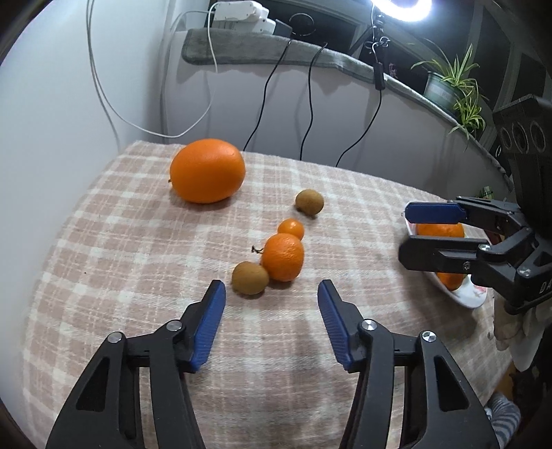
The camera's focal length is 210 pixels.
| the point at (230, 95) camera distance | 380 mm |
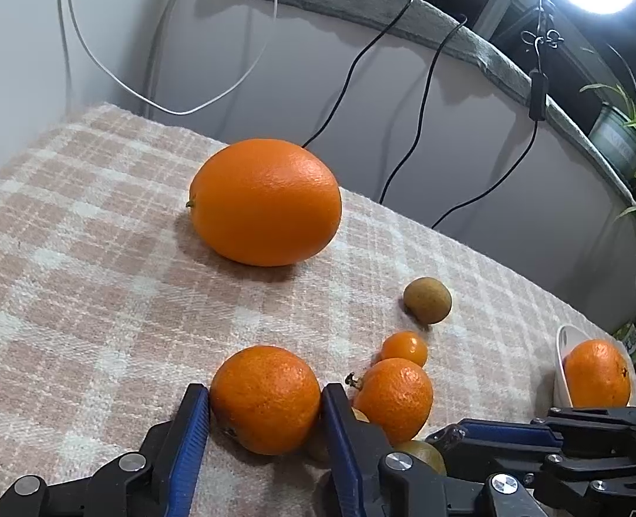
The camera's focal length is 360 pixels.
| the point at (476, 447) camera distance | 131 mm |
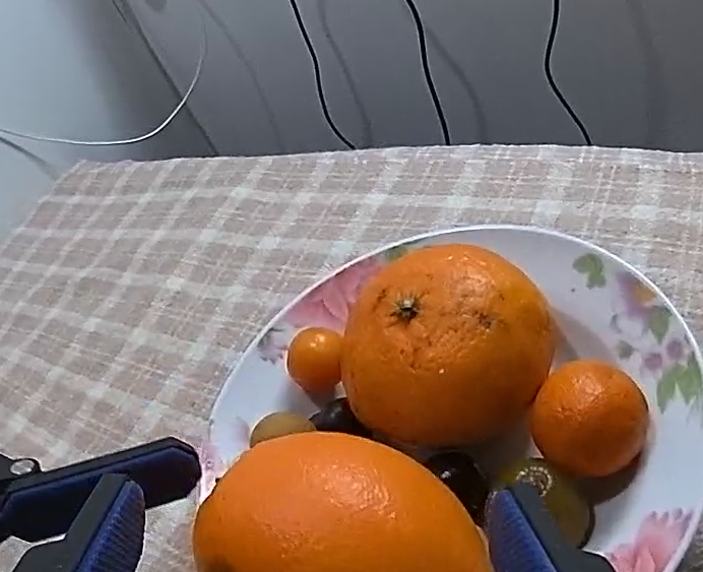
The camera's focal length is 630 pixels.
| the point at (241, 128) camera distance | 686 mm |
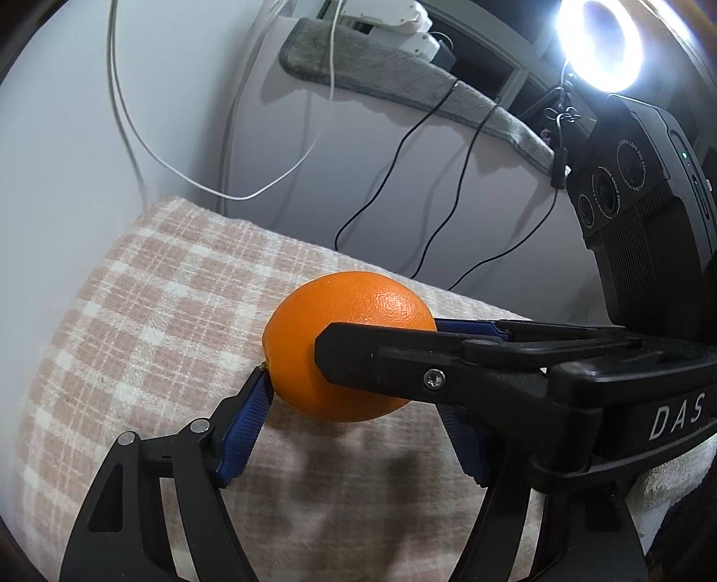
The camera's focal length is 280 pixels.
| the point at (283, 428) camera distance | 130 mm |
